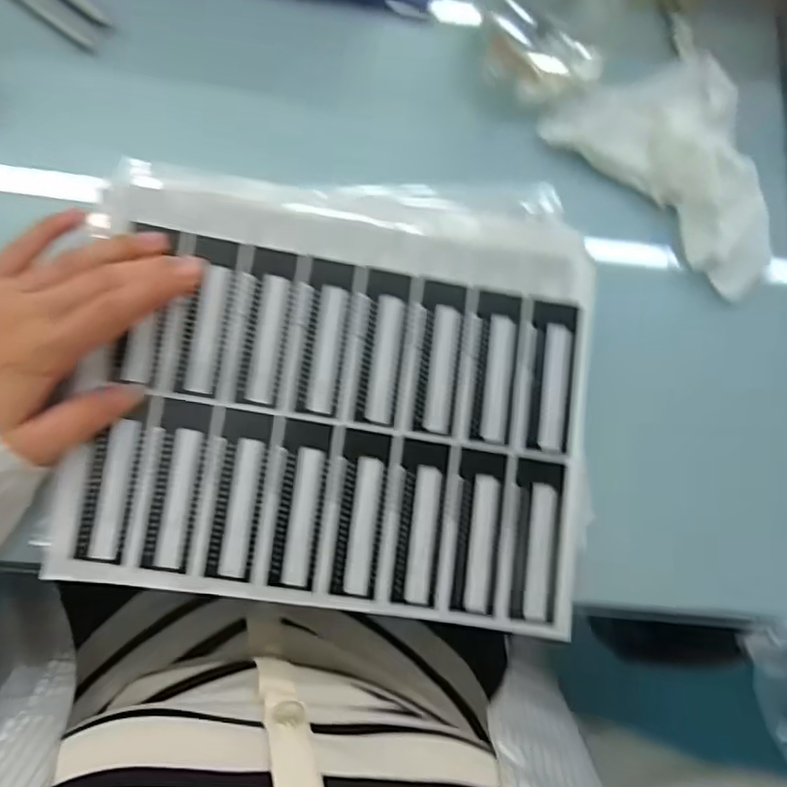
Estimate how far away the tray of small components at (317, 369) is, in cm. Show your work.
Edge pixels: (72, 383), (582, 442)
Real size ≈ 27.7 cm
Apparent size = √((582 − 72)² + (442 − 383)²) = 513 px
Focal length ≈ 620 px
Distance = focal length × real size ÷ apparent size = 620 × 27.7 ÷ 513 = 33.5 cm
